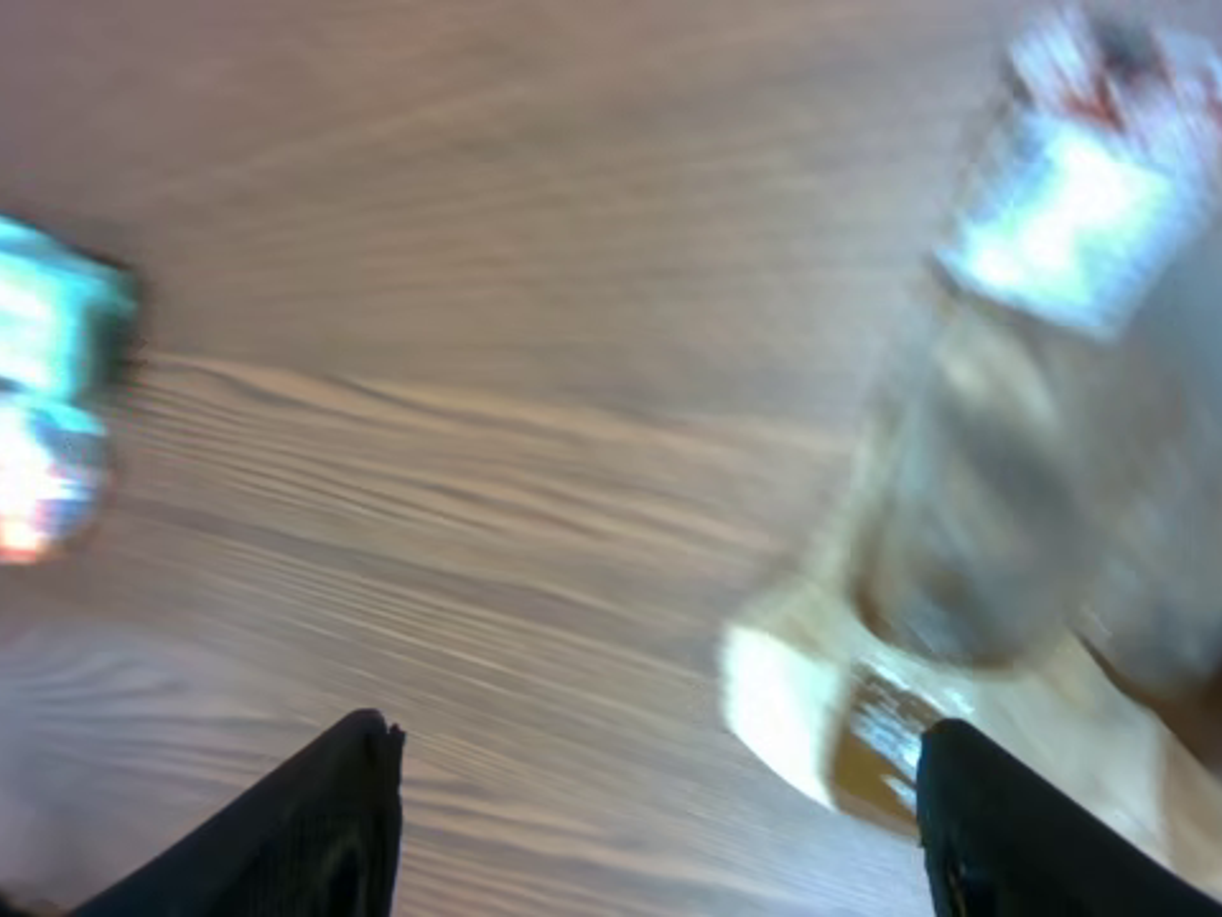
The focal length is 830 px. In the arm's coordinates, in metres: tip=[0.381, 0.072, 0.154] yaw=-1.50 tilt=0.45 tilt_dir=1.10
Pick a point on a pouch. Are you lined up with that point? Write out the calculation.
Pouch: pixel (1095, 436)
Spot straight below the gripper: (898, 470)
Offset right in the picture ≈ 0.052 m
Offset up in the picture ≈ 0.013 m
Picture right, in the arm's axes = (cos(yaw), sin(yaw)) = (cos(-1.50), sin(-1.50)) = (0.071, -0.997)
Picture up, in the arm's axes = (-sin(yaw), cos(yaw)) = (0.997, 0.071)
Move = offset right × picture right + offset up × picture up = 0.052 × (0.071, -0.997) + 0.013 × (0.997, 0.071) = (0.017, -0.051) m
Target = tip + move = (0.381, 0.072) + (0.017, -0.051) = (0.398, 0.021) m
Length of the move = √(0.017² + (-0.051)²) = 0.054 m
Lined up (within 0.02 m)? 0.054 ≥ 0.02, so no
